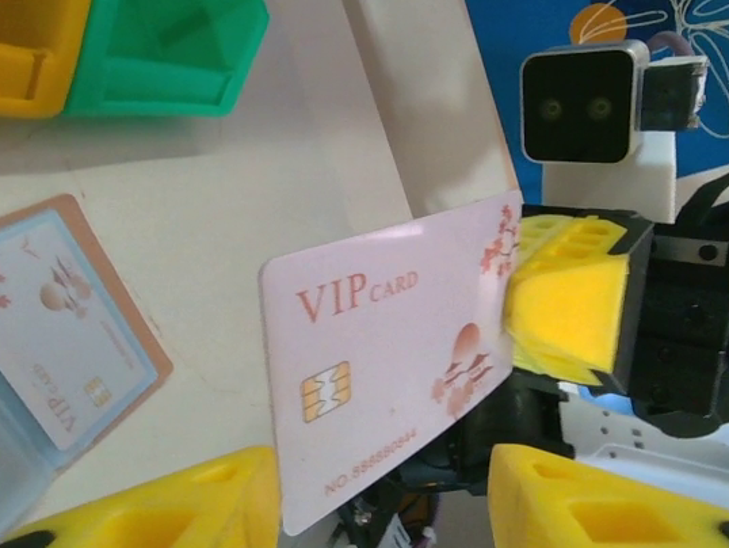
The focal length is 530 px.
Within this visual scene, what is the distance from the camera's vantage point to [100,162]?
282 mm

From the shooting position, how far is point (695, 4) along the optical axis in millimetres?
556

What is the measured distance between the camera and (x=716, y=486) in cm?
38.0

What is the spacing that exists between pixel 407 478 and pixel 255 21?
1.187ft

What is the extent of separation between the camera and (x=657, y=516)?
0.217 feet

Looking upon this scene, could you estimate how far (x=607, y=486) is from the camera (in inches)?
2.89

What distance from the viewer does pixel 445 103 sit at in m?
0.690

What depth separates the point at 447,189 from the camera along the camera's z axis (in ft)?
2.358

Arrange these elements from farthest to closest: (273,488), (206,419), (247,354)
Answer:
(247,354) → (206,419) → (273,488)

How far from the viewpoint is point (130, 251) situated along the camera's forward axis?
0.285m

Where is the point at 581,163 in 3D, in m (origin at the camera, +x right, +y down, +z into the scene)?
(0.088, -0.045, 0.213)

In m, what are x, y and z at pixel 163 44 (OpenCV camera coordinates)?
(-0.124, -0.142, 0.329)

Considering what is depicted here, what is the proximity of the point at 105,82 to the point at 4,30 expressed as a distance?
0.040 meters

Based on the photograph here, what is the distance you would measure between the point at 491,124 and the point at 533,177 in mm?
86

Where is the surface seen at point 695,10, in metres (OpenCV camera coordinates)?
(0.355, -0.282, 0.557)

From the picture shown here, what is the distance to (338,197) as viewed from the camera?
50.5cm

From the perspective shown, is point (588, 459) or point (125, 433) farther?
point (588, 459)

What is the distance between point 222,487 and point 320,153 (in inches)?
17.46

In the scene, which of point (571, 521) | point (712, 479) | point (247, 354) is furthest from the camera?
point (712, 479)

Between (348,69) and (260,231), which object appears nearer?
(260,231)

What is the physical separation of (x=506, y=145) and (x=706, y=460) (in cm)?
42.4

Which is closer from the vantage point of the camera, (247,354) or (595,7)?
(247,354)

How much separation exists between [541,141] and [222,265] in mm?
216
